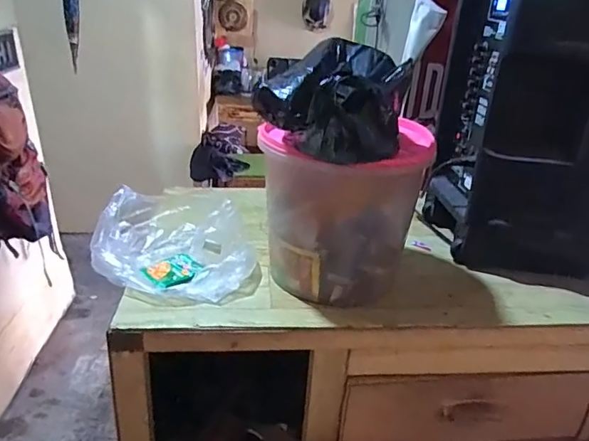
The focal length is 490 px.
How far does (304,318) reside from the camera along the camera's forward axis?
0.71 m

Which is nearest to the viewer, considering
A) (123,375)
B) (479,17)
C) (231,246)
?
(123,375)

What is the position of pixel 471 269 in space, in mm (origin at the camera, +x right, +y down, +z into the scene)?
(318, 88, 884)

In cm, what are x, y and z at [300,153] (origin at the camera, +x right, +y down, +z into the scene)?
(0.8, -8.9, 65.4)

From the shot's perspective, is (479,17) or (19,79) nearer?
(479,17)

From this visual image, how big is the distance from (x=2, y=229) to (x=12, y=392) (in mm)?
788

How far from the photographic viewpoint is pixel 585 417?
0.82 meters

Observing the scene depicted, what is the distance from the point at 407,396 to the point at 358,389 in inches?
2.98

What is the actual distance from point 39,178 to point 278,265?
1376mm

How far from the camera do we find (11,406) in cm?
194.9

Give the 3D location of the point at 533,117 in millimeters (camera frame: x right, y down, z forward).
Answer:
(485, -208, 998)

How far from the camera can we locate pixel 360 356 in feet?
2.39

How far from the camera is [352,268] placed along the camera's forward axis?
28.84 inches

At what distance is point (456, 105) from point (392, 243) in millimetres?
359

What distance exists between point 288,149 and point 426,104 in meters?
0.80

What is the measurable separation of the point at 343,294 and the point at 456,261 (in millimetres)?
284

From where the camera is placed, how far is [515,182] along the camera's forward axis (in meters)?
0.79

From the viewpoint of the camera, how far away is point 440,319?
741 millimetres

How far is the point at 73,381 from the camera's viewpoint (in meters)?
2.04

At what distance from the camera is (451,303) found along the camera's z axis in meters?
0.79

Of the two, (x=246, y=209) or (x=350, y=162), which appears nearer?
(x=350, y=162)

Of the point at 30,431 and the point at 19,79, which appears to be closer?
the point at 30,431

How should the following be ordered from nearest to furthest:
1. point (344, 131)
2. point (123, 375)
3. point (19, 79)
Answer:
point (344, 131) → point (123, 375) → point (19, 79)
